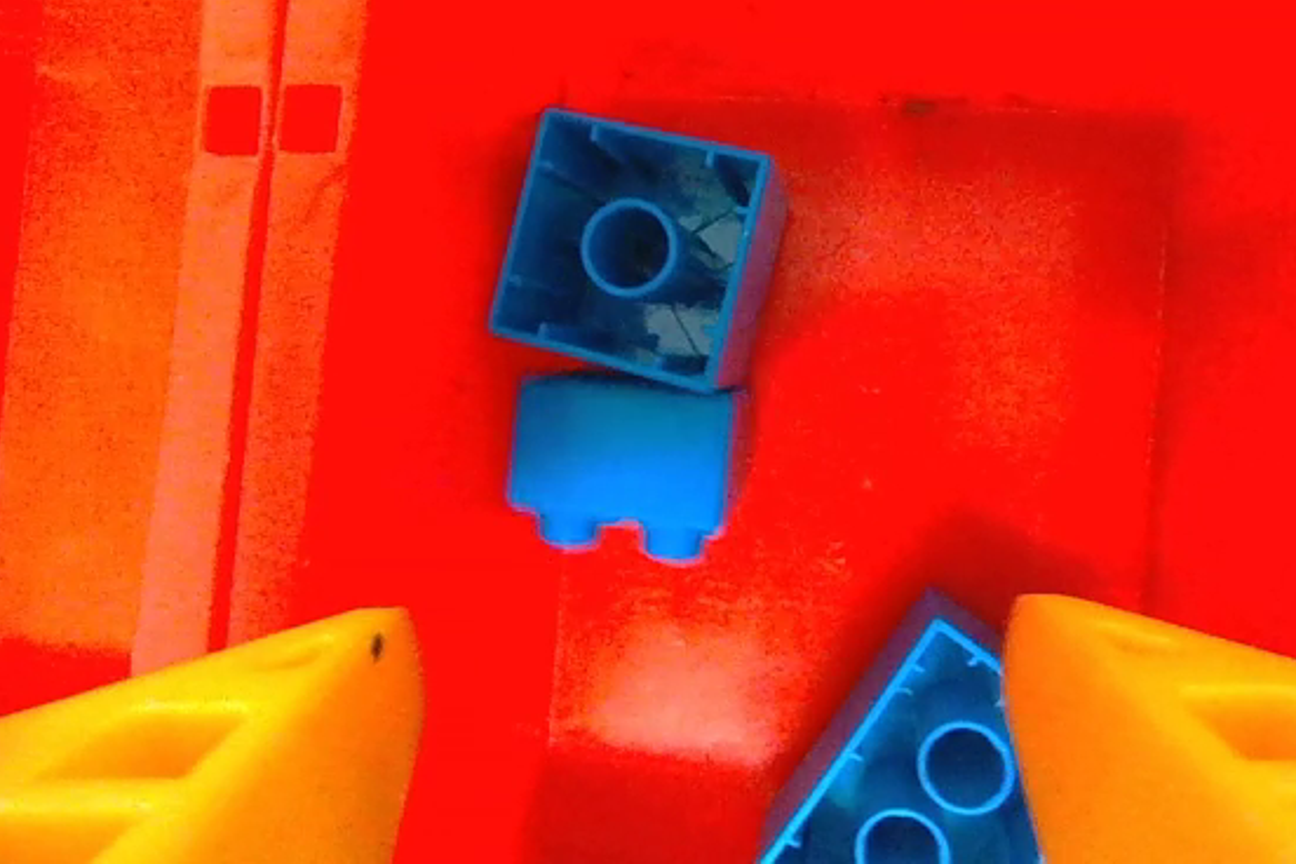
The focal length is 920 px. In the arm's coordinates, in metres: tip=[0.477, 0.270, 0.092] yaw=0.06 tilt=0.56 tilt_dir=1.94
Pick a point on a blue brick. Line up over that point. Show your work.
Blue brick: pixel (609, 447)
Going straight down, the gripper lands at: (784, 541)
Error right in the image ~ -0.021 m
Error up in the image ~ 0.018 m
Image right, in the arm's axes = (cos(yaw), sin(yaw)) = (cos(0.06), sin(0.06)) = (0.998, 0.060)
Image up, in the arm's axes = (-sin(yaw), cos(yaw)) = (-0.060, 0.998)
Move = error right * image right + error up * image up = -0.021 * (0.998, 0.060) + 0.018 * (-0.060, 0.998) = (-0.022, 0.017) m
Goal = tip + move = (0.477, 0.270) + (-0.022, 0.017) = (0.455, 0.287) m
Distance to move = sqrt((-0.022)**2 + 0.017**2) = 0.028 m
Already lined up (within 0.02 m)? 0.028 >= 0.02, so no
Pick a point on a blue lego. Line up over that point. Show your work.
Blue lego: pixel (644, 231)
Going straight down, the gripper lands at: (784, 541)
Error right in the image ~ -0.015 m
Error up in the image ~ 0.049 m
Image right, in the arm's axes = (cos(yaw), sin(yaw)) = (cos(0.06), sin(0.06)) = (0.998, 0.060)
Image up, in the arm's axes = (-sin(yaw), cos(yaw)) = (-0.060, 0.998)
Move = error right * image right + error up * image up = -0.015 * (0.998, 0.060) + 0.049 * (-0.060, 0.998) = (-0.018, 0.048) m
Goal = tip + move = (0.477, 0.270) + (-0.018, 0.048) = (0.459, 0.318) m
Distance to move = sqrt((-0.018)**2 + 0.048**2) = 0.051 m
Already lined up (within 0.02 m)? 0.051 >= 0.02, so no
